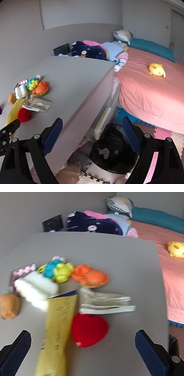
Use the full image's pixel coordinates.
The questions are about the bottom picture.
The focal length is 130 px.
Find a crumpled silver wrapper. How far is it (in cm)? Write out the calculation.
Position in the image: (104, 303)
Edges: (80, 300), (129, 302)
Size in the image = √((129 − 80)² + (302 − 300)²) = 49 px
True size ≈ 7.1 cm
Depth = focal length × true size / size in the image = 130 × 7.1 / 49 = 18.8 cm
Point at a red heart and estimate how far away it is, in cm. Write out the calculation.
Position in the image: (89, 330)
Edges: (71, 329), (107, 333)
Size in the image = √((107 − 71)² + (333 − 329)²) = 36 px
True size ≈ 4.4 cm
Depth = focal length × true size / size in the image = 130 × 4.4 / 36 = 15.9 cm
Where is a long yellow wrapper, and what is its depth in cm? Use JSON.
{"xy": [56, 345], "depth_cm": 13.1}
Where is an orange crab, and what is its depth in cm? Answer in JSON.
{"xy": [90, 276], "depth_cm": 21.1}
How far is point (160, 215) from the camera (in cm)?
133.9
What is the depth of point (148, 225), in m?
1.396
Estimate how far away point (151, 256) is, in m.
0.304
